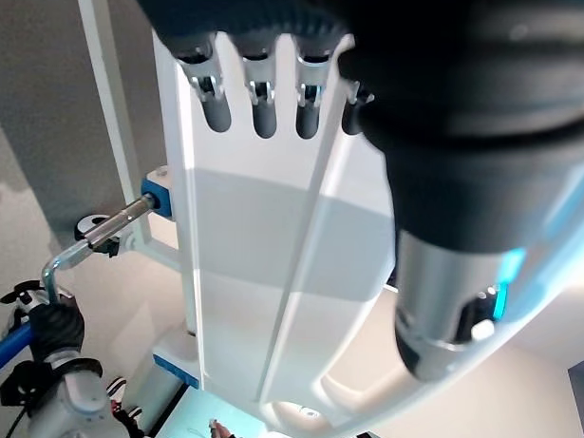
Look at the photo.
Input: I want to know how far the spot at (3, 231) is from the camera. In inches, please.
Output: Its depth is about 22.3 inches.
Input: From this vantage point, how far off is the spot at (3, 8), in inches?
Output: Close to 18.3 inches.
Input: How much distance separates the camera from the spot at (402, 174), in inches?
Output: It's about 2.4 inches away.
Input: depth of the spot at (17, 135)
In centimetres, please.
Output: The depth is 53.5 centimetres.
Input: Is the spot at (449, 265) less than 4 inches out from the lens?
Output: Yes
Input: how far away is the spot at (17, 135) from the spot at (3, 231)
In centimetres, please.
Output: Around 18.4 centimetres, point to point.
